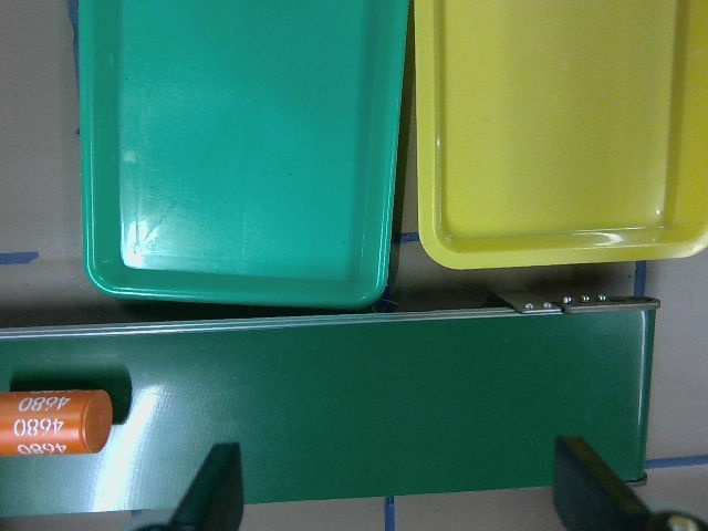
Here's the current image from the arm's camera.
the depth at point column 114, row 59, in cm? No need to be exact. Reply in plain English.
Depth: 41 centimetres.
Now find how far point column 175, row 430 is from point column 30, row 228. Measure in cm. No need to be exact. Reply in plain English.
I get 21 centimetres.
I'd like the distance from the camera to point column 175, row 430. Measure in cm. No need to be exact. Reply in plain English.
41 centimetres.
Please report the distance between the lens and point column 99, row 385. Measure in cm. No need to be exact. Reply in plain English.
It's about 40 centimetres away.
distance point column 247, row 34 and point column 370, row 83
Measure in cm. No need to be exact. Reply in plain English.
They're about 11 centimetres apart.
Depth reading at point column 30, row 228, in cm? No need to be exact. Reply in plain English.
Maybe 44 centimetres.
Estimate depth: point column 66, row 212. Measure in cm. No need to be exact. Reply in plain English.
Point column 66, row 212 sits about 44 centimetres away.
